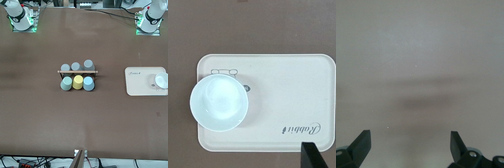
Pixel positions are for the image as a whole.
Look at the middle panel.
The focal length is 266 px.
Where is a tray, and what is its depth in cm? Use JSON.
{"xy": [293, 93], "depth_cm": 59.2}
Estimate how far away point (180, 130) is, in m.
0.60
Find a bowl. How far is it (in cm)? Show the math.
Position in the image: (218, 102)
Endpoints: (190, 103), (248, 103)
Apparent size = 248 - 190 = 58 px
True size ≈ 12.0 cm
Depth = focal length · true size / apparent size = 266 · 12.0 / 58 = 55.0 cm
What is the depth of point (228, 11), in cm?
58.7
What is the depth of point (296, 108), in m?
0.59
